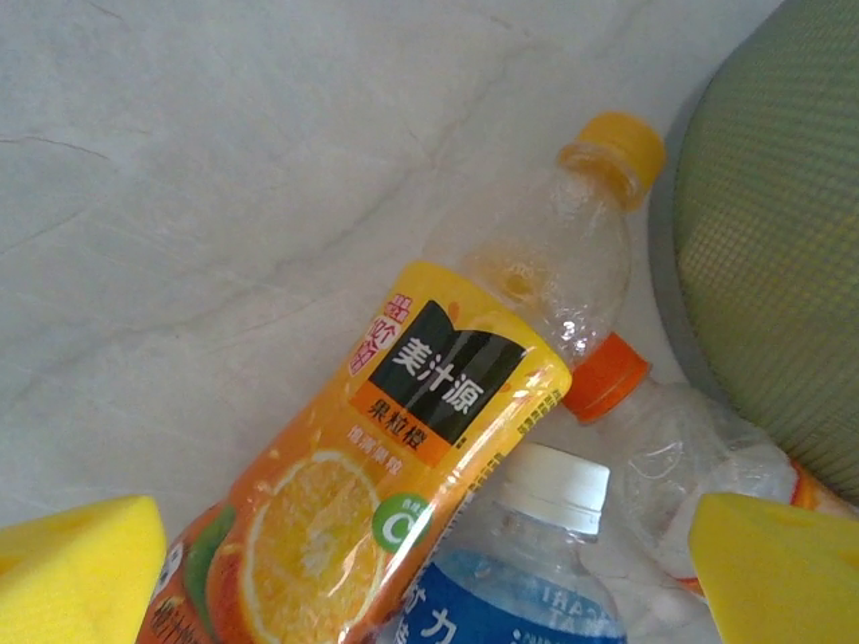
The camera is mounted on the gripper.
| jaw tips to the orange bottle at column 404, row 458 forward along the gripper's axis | 0.04 meters. |
